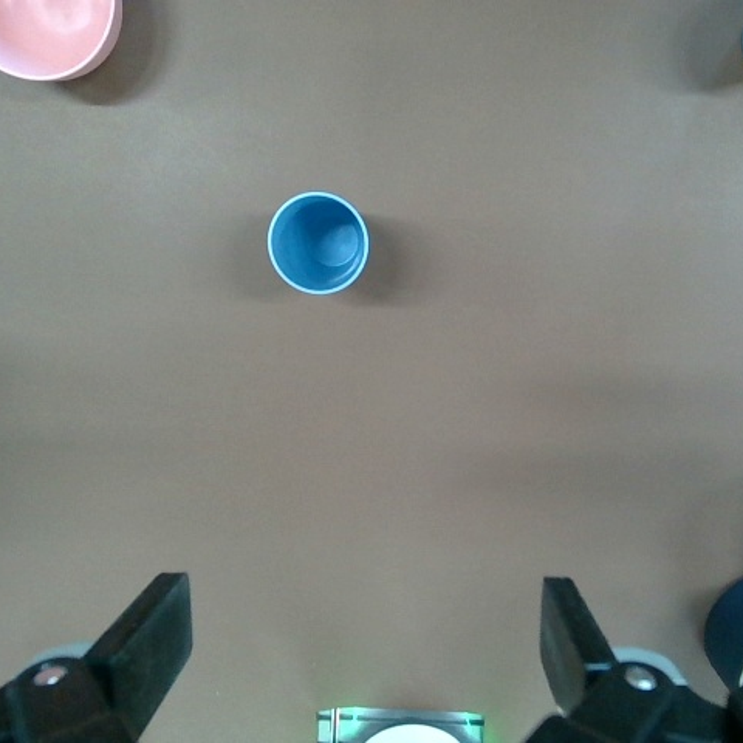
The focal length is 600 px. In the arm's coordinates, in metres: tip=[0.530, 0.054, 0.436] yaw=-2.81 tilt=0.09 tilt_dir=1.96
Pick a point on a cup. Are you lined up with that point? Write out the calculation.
Cup: pixel (319, 236)
Spot straight below the gripper: (392, 341)
Offset right in the image: about -0.067 m
Offset up in the image: about 0.103 m
Image right, in the arm's axes = (cos(yaw), sin(yaw)) = (cos(-2.81), sin(-2.81)) = (-0.946, -0.326)
Image up, in the arm's axes = (-sin(yaw), cos(yaw)) = (0.326, -0.946)
Move = offset right * image right + offset up * image up = -0.067 * (-0.946, -0.326) + 0.103 * (0.326, -0.946) = (0.097, -0.076) m
Target = tip + move = (0.530, 0.054) + (0.097, -0.076) = (0.627, -0.022) m
Length of the move = sqrt(0.097^2 + (-0.076)^2) = 0.123 m
Lined up (within 0.02 m)? 0.123 >= 0.02, so no
